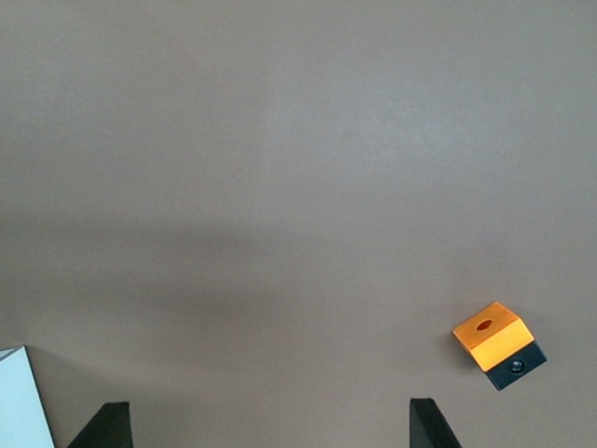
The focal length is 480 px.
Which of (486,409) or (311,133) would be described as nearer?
(311,133)

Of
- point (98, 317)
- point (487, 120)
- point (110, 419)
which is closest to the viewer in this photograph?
point (110, 419)

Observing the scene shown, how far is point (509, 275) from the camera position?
0.63m

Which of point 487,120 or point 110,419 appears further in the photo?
point 487,120

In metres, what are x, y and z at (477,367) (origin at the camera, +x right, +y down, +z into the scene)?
(0.246, 0.198, 0.644)

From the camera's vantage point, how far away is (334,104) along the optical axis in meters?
0.60

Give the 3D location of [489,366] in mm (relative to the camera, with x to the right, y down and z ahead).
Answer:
(232, 173, 567)

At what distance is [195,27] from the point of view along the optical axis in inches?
23.50

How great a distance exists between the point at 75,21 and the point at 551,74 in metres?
0.60

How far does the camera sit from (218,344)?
0.65m

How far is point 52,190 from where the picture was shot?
628 mm

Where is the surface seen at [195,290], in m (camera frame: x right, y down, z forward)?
(-0.139, 0.090, 0.640)

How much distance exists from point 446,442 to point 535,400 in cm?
63.4

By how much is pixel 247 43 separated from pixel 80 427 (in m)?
0.58

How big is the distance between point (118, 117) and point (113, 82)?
0.04 meters

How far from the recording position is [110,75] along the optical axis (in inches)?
23.91

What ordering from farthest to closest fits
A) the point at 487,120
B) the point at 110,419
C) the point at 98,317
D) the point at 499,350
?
the point at 98,317, the point at 487,120, the point at 499,350, the point at 110,419

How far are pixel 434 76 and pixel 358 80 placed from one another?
0.10 m

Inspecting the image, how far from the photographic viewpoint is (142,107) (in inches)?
24.07

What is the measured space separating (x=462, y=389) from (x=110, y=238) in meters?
0.52

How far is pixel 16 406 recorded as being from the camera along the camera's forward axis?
1.994 ft

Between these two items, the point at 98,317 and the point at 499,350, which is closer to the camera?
the point at 499,350

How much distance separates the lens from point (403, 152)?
2.000 feet
